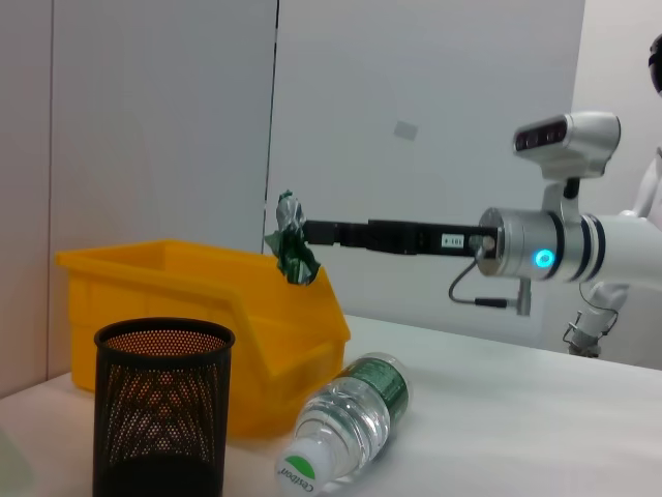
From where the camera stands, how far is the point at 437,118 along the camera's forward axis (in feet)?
2.71

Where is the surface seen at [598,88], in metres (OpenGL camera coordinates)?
(1.019, 0.605, -2.366)

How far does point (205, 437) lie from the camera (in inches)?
14.62

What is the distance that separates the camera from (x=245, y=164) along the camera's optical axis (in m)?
0.85

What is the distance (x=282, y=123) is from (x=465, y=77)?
25.8cm

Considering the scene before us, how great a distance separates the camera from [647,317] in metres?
2.34

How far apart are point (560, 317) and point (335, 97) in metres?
1.86

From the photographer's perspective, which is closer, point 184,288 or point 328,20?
point 184,288

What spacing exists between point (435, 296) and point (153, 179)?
1.341 feet

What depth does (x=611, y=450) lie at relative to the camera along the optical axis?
0.52m

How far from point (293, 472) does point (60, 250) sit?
0.32m

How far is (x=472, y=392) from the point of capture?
62.7cm

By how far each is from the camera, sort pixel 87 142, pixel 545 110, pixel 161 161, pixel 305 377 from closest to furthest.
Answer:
pixel 305 377 < pixel 87 142 < pixel 161 161 < pixel 545 110

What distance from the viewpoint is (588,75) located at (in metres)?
2.37

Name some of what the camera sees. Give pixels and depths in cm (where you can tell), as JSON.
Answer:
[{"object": "bottle", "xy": [348, 425], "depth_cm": 41.6}, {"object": "yellow bin", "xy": [186, 310]}, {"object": "mesh holder", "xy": [164, 408]}]

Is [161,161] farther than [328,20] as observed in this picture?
No

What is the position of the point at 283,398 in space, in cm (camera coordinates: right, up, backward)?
(-3.0, -11.1, -47.5)

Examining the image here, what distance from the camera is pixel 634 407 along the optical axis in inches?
24.63
